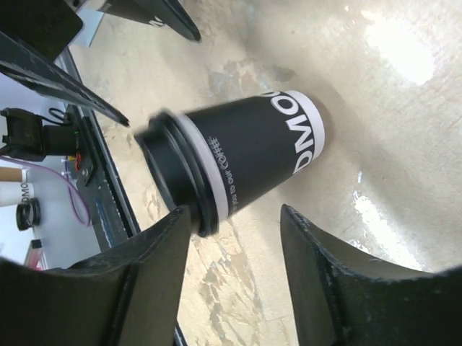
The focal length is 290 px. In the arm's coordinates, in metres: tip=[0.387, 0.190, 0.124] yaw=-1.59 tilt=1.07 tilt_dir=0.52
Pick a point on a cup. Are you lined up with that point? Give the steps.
Cup: pixel (253, 155)
Going straight down, the gripper lands at: (330, 196)
Error right in the image: about -0.009 m
Error up in the image: about 0.031 m
Image right, in the arm's axes = (cos(yaw), sin(yaw)) = (cos(-1.59), sin(-1.59)) = (-0.019, -1.000)
Image up, in the arm's axes = (-sin(yaw), cos(yaw)) = (1.000, -0.019)
Move = error right * image right + error up * image up = -0.009 * (-0.019, -1.000) + 0.031 * (1.000, -0.019) = (0.031, 0.008) m
Target = tip + move = (0.387, 0.190) + (0.031, 0.008) = (0.418, 0.198) m
Length of the move = sqrt(0.031^2 + 0.008^2) = 0.032 m
Lined up (within 0.02 m)? 0.032 >= 0.02, so no
